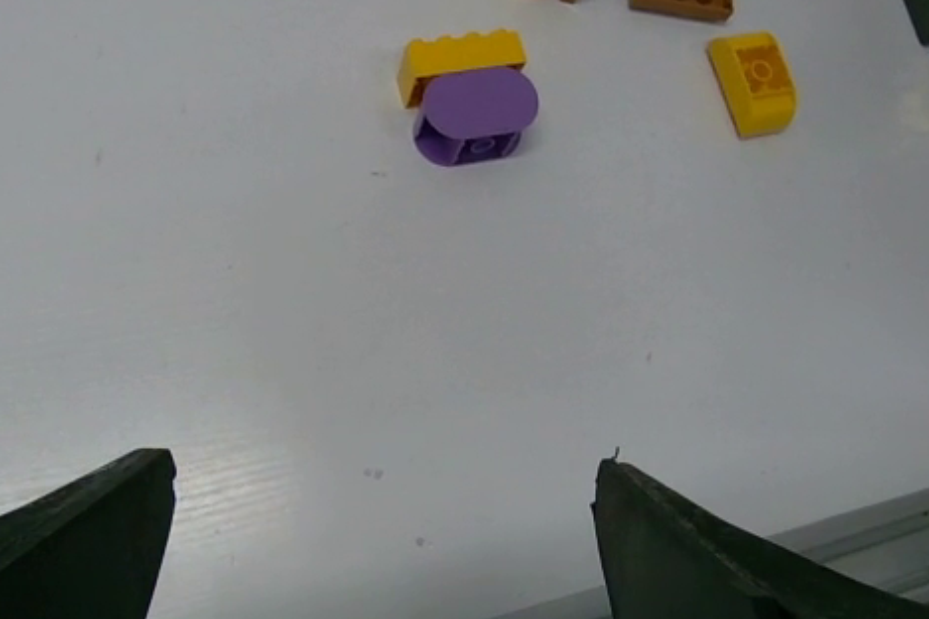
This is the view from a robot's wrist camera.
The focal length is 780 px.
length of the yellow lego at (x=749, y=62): 59 mm.
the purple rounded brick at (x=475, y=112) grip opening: 45 mm.
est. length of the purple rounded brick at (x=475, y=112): 65 mm.
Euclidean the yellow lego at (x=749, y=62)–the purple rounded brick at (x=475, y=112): 186 mm.
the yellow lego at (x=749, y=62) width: 40 mm.
